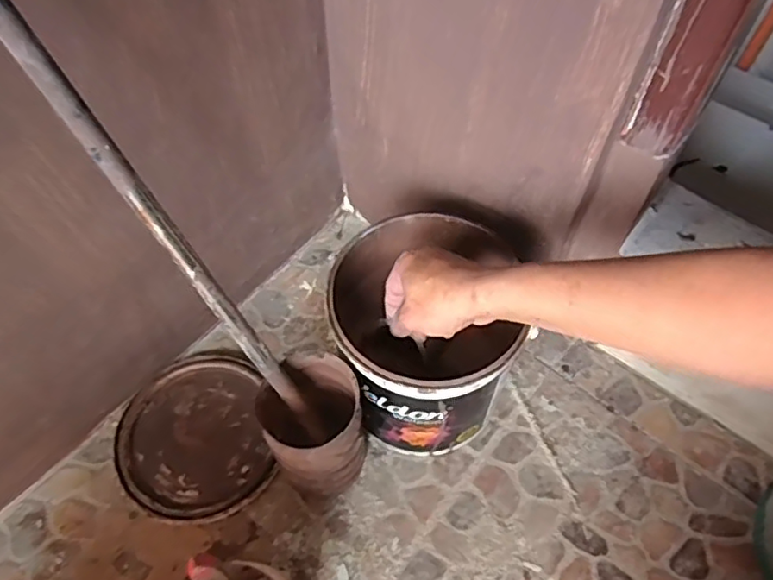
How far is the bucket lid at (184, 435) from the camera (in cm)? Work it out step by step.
Edge pixels: (197, 352), (196, 521)
True size: about 17.6 cm
Apparent size = sqrt((197 - 196)^2 + (521 - 352)^2) = 169 px
Focal length: about 590 px
Distance from the camera = focal length * true size / apparent size = 590 * 17.6 / 169 = 61.4 cm
